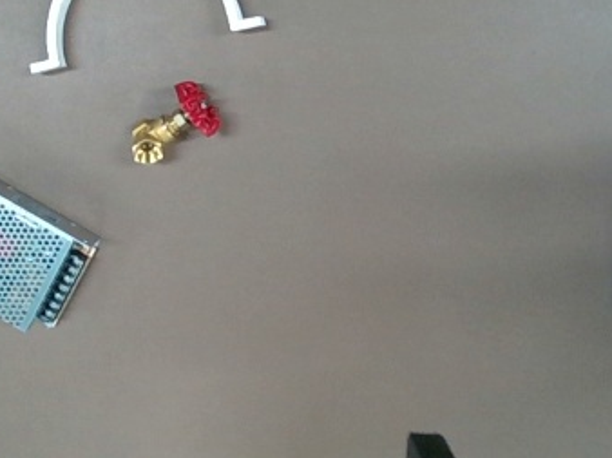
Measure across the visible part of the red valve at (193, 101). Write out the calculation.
Real size ≈ 4.8 cm
Edge pixels: (181, 84), (215, 133)
Size in the image = √((215 - 181)² + (133 - 84)²) = 60 px
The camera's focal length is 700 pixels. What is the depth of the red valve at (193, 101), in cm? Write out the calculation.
Distance = focal length · real size / size in the image = 700 · 4.8 / 60 = 56.0 cm
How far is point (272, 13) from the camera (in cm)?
59.2
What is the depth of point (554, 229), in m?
0.61
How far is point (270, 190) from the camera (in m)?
0.62
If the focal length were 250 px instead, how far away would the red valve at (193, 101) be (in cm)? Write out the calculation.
Distance = focal length · real size / size in the image = 250 · 4.8 / 60 = 20.0 cm
